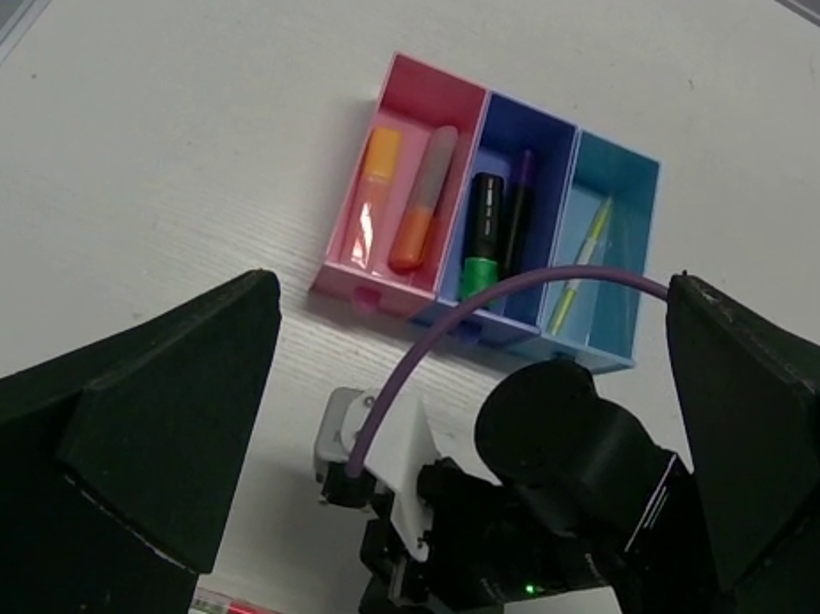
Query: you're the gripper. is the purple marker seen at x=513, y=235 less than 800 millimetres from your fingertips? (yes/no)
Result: yes
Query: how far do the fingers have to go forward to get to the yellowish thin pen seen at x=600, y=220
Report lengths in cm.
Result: about 28.5 centimetres
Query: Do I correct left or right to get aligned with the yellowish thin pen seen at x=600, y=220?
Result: right
